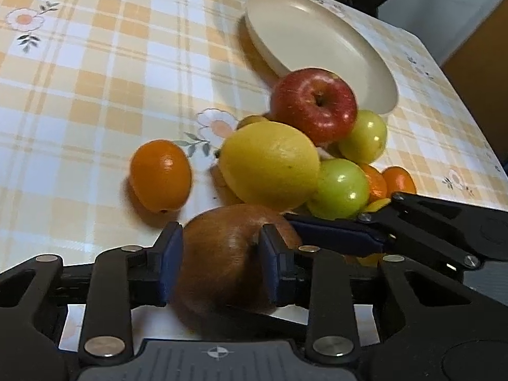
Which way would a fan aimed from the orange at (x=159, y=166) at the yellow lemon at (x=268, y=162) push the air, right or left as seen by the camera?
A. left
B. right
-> B.
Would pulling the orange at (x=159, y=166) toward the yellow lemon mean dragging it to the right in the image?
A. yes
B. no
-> A.
